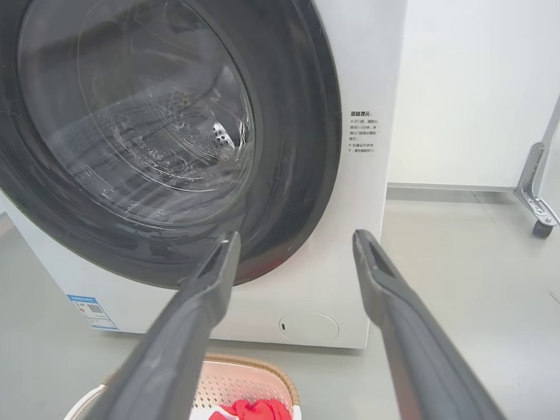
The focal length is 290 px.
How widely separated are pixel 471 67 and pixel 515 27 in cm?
13.6

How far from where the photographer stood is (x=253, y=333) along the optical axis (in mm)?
570

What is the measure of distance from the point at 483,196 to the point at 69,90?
1.31 metres

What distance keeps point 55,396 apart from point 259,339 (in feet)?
1.39

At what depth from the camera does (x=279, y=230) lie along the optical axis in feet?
1.31

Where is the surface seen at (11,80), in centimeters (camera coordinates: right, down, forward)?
(-33.7, -16.2, 39.0)

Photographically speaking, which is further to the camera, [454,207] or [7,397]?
[454,207]

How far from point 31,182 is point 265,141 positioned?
35.8 centimetres

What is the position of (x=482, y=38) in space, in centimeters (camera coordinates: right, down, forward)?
(55.9, -47.5, 77.5)

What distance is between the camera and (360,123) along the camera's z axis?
34.3 cm

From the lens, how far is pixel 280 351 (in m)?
0.60

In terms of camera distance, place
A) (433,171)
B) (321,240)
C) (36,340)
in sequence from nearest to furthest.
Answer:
(321,240) < (36,340) < (433,171)

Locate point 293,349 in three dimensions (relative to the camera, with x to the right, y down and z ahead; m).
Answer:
(0.027, 0.303, 0.607)

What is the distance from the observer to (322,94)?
1.006ft

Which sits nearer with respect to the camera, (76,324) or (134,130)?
(134,130)

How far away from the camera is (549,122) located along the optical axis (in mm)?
852

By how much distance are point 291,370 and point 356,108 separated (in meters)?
0.50

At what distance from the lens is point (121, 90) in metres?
0.41

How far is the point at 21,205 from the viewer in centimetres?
45.9

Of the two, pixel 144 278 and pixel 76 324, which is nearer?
pixel 144 278

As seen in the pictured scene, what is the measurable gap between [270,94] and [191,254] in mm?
256

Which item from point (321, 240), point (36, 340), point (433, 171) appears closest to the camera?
point (321, 240)

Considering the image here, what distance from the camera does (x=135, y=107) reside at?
42.3 cm
